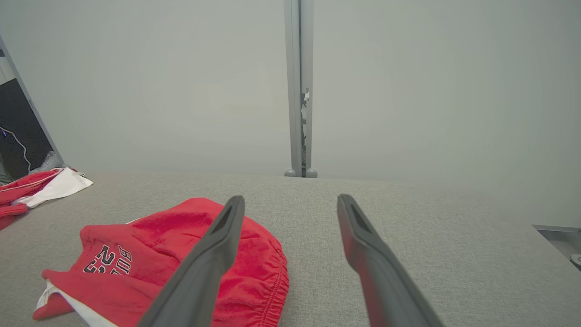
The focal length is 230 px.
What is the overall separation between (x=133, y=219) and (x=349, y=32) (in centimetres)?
63.9

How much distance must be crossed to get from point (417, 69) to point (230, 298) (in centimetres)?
68.7

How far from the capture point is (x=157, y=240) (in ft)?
0.898

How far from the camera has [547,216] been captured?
2.385ft

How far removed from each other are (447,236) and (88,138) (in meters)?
1.159

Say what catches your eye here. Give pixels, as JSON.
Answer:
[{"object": "red garment", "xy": [143, 238]}]

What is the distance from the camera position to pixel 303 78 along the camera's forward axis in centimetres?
68.4

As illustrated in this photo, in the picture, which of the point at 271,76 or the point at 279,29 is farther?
the point at 271,76

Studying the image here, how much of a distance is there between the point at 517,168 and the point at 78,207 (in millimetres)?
1102

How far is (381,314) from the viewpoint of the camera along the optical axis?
60mm

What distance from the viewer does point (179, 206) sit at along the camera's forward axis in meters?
0.322

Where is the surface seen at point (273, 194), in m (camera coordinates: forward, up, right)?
(0.418, -0.057, -0.031)

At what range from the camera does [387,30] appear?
0.602 meters

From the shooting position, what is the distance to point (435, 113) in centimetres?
66.1

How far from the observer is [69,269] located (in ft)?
0.884

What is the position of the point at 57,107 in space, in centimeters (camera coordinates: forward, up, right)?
(83.3, 21.0, -86.4)

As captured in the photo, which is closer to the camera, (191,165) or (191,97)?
(191,97)

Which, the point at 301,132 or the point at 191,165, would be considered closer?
the point at 301,132
